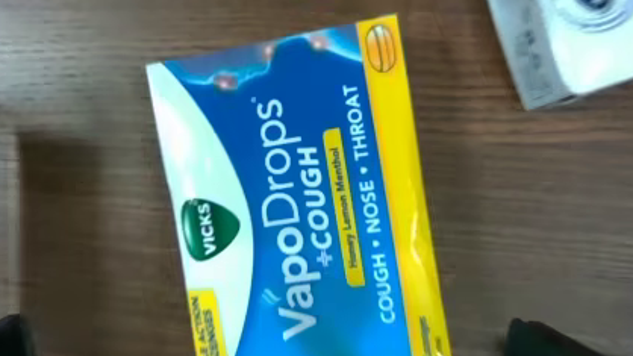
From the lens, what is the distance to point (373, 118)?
0.148 metres

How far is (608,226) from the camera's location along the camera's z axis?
17.1 centimetres

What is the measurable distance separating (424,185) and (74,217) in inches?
5.29

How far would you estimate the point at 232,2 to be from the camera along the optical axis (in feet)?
0.587

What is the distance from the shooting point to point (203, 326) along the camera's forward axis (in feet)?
0.507

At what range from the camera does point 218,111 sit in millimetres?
151

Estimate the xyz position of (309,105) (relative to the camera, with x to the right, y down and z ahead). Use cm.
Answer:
(-0.2, -2.2, 15.0)

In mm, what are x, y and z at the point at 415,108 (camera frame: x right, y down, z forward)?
(34, -25, 175)

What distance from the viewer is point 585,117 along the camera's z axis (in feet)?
0.558

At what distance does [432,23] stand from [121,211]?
0.441ft

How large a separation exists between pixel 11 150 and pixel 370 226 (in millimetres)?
147

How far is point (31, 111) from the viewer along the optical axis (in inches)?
7.41

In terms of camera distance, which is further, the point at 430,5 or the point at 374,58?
the point at 430,5

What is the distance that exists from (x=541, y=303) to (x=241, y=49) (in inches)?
5.19

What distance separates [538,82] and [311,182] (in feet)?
0.243

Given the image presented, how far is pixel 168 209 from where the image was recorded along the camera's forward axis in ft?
0.605

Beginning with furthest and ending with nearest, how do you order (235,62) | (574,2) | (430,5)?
(430,5), (235,62), (574,2)

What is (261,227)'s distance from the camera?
0.494 ft

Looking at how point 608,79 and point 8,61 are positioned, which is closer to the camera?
point 608,79

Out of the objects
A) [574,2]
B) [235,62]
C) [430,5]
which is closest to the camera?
[574,2]

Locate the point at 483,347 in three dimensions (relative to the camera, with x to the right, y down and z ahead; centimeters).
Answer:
(5.8, 5.9, 17.6)

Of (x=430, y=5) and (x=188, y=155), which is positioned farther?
(x=430, y=5)
